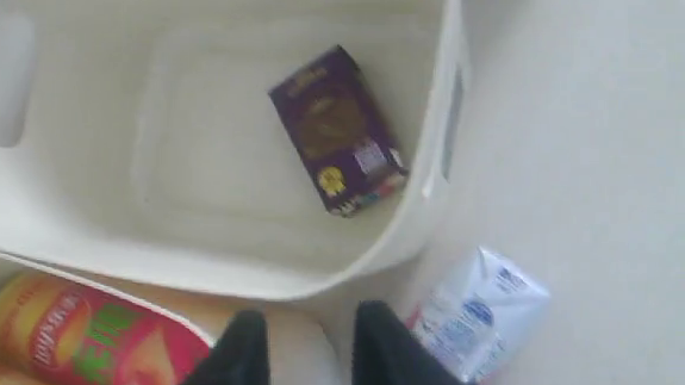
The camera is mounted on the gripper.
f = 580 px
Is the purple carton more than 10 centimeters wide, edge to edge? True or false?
False
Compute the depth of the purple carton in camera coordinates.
32.4 centimeters
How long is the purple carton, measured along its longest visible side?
8.7 centimeters
